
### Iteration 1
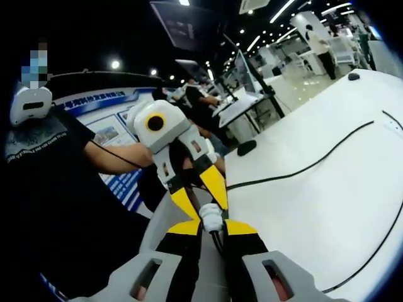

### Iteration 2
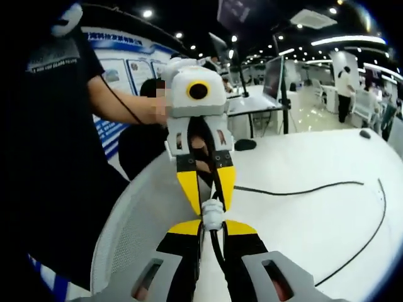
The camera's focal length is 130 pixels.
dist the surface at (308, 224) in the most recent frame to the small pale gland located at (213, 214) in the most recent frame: 27.8 cm
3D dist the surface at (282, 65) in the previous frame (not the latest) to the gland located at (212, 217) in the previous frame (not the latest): 594.8 cm
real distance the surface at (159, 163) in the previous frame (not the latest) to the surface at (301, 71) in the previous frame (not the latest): 515.1 cm
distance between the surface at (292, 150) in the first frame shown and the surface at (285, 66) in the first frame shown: 557.4 cm
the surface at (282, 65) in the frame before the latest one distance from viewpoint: 370.6 cm
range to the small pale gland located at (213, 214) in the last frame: 11.3 cm
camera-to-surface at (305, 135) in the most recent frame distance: 53.2 cm
